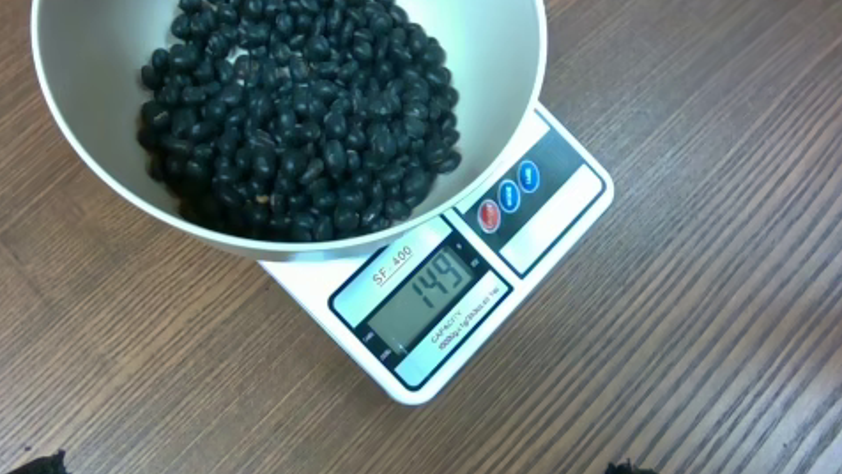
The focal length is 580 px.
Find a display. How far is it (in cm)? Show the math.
Location: (436, 285)
Opposite edges: (384, 339), (459, 260)
Size in pixels = sqrt((459 - 384)^2 + (339 - 260)^2) = 109 px
Real size: about 5.0 cm
Distance from the camera = focal length * real size / size in pixels = 580 * 5.0 / 109 = 26.6 cm
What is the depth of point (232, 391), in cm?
25.9
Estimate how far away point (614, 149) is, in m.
0.303
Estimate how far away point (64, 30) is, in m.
0.188
